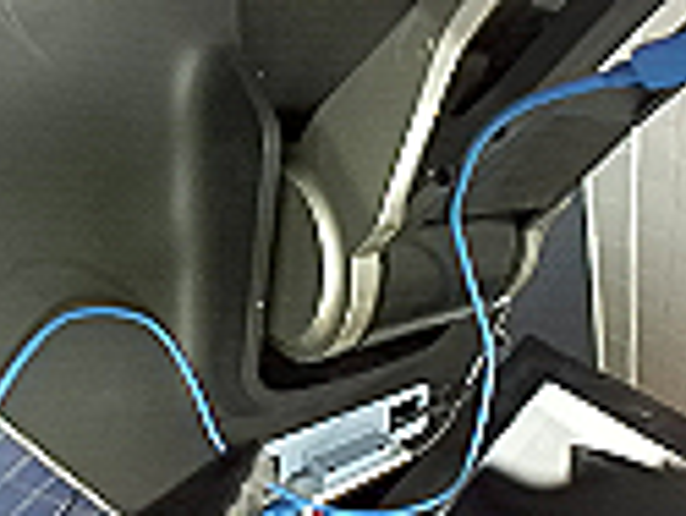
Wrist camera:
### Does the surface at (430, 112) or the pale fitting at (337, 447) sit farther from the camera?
the pale fitting at (337, 447)

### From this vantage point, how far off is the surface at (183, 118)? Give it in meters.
approximately 0.264 m

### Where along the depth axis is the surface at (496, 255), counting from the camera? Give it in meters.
approximately 0.325 m

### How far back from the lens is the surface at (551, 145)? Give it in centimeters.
approximately 24.5 cm

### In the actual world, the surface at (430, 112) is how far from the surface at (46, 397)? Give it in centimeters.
approximately 24.0 cm

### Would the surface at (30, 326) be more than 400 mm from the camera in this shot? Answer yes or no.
no

